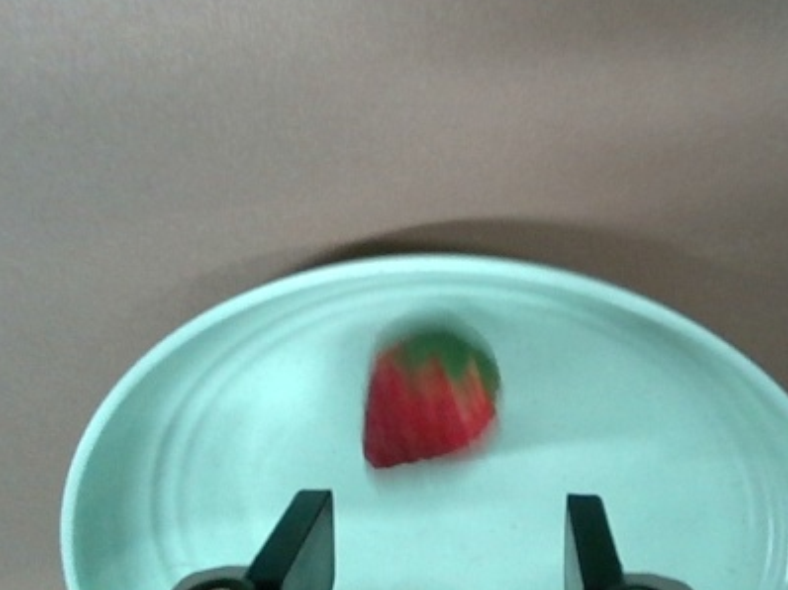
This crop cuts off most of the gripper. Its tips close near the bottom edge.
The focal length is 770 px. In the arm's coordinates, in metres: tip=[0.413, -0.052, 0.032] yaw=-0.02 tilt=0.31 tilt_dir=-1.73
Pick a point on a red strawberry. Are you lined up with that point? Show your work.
Red strawberry: pixel (434, 381)
Where the gripper would land: (460, 459)
Offset right in the image ~ -0.004 m
Offset up in the image ~ 0.025 m
Image right, in the arm's axes = (cos(yaw), sin(yaw)) = (cos(-0.02), sin(-0.02)) = (1.000, -0.020)
Image up, in the arm's axes = (-sin(yaw), cos(yaw)) = (0.020, 1.000)
Move = offset right * image right + offset up * image up = -0.004 * (1.000, -0.020) + 0.025 * (0.020, 1.000) = (-0.004, 0.025) m
New position = tip + move = (0.413, -0.052) + (-0.004, 0.025) = (0.409, -0.027) m
Length of the move = sqrt((-0.004)**2 + 0.025**2) = 0.025 m
Lined up (within 0.02 m)? 0.025 >= 0.02, so no
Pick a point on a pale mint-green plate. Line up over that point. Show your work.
Pale mint-green plate: pixel (632, 406)
Where the gripper would land: (460, 459)
Offset right in the image ~ 0.044 m
Offset up in the image ~ 0.015 m
Image right, in the arm's axes = (cos(yaw), sin(yaw)) = (cos(-0.02), sin(-0.02)) = (1.000, -0.020)
Image up, in the arm's axes = (-sin(yaw), cos(yaw)) = (0.020, 1.000)
Move = offset right * image right + offset up * image up = 0.044 * (1.000, -0.020) + 0.015 * (0.020, 1.000) = (0.044, 0.014) m
New position = tip + move = (0.413, -0.052) + (0.044, 0.014) = (0.457, -0.038) m
Length of the move = sqrt(0.044**2 + 0.014**2) = 0.046 m
Already lined up (within 0.02 m)? 0.046 >= 0.02, so no
